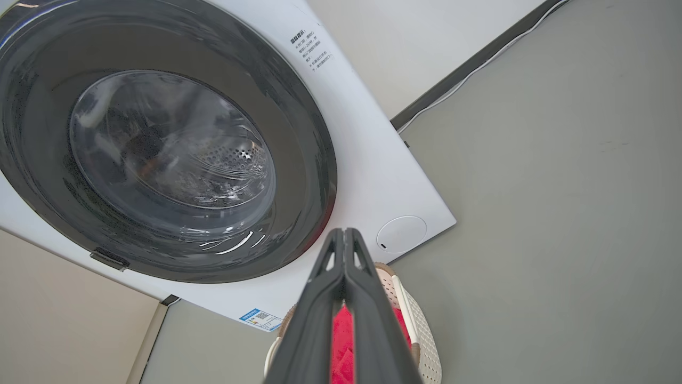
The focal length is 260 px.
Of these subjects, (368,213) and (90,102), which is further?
(368,213)

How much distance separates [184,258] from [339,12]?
0.852m

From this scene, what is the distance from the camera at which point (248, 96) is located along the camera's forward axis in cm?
34.5

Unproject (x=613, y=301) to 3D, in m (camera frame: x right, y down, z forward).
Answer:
(0.410, 0.133, 0.370)

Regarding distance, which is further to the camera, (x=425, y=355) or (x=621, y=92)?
(x=621, y=92)

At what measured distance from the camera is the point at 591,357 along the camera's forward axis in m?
0.349

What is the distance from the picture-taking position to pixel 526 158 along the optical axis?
0.624 meters

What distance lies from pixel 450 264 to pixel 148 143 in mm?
639

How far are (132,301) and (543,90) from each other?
2.107m

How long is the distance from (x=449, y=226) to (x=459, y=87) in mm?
686

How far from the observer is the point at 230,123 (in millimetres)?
428

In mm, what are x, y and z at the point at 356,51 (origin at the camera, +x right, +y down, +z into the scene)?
(56, -558, 897)

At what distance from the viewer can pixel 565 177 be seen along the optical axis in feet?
1.757

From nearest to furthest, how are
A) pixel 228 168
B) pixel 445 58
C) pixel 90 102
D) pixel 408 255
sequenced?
pixel 90 102, pixel 228 168, pixel 408 255, pixel 445 58

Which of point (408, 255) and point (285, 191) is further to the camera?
point (408, 255)

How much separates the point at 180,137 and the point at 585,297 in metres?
0.714

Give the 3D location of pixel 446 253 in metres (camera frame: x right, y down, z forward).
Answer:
(0.248, 0.094, 0.606)

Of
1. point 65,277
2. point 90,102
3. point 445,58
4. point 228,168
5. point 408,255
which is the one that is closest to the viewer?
point 90,102

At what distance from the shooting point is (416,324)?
0.396 m

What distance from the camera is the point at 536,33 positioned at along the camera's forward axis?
896 mm

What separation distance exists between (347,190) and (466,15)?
861mm

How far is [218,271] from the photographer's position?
0.555 meters

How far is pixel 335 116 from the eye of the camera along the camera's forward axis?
406 millimetres
